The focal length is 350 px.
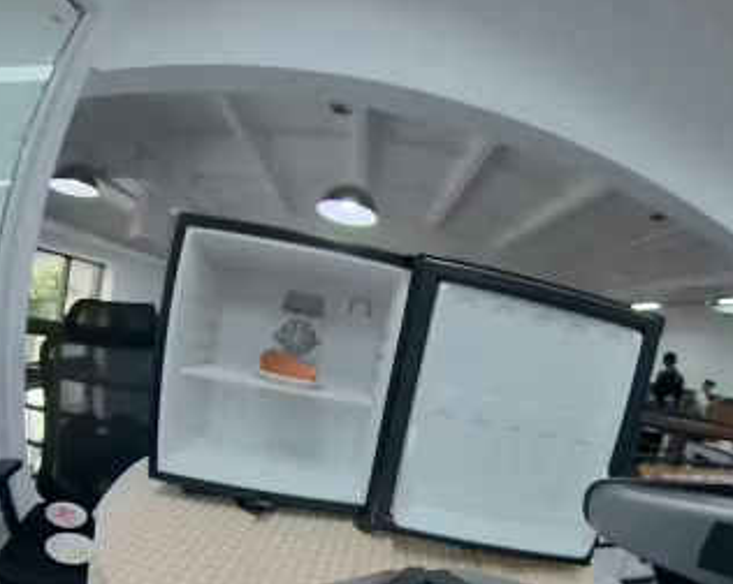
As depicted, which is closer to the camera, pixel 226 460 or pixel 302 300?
pixel 226 460

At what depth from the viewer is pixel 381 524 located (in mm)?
481

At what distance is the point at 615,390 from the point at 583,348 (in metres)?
0.088

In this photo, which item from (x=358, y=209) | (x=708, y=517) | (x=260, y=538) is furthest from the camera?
(x=358, y=209)

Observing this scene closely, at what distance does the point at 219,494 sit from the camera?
1.867 ft

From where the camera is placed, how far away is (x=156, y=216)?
4536mm

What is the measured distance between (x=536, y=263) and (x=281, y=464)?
16.129 ft

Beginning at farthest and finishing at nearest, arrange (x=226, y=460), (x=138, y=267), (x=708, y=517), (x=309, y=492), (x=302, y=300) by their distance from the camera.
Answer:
(x=138, y=267) > (x=302, y=300) > (x=226, y=460) > (x=309, y=492) > (x=708, y=517)

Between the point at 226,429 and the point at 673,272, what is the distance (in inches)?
222.71

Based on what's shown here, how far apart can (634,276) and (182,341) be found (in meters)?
5.738

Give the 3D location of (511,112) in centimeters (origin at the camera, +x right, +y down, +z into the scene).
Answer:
(59.4, -81.4, 146.2)

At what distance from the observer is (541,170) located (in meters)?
3.597

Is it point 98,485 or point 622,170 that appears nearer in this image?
point 98,485

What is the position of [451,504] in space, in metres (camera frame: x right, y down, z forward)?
(0.130, 0.331, 0.470)

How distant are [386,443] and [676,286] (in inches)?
218.98

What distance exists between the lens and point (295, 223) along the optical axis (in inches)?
211.93

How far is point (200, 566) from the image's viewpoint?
0.368 metres

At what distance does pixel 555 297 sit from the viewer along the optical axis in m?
0.494

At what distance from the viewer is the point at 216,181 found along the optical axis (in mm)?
4857

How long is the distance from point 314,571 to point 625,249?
16.576 ft

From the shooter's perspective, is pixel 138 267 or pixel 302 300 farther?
pixel 138 267

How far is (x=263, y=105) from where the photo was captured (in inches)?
137.18

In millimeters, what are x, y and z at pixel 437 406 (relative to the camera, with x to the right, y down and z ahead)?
(106, 171, 502)
